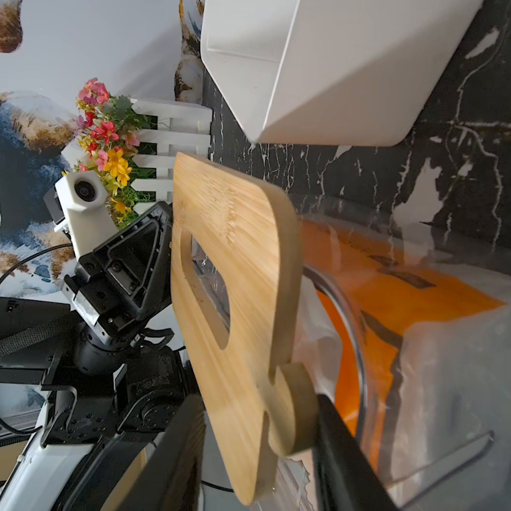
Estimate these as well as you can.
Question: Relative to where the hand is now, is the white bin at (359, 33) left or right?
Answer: Right.

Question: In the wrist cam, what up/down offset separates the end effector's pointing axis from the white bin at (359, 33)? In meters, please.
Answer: 0.095 m up.

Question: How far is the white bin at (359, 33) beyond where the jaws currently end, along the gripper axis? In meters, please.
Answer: About 0.093 m.

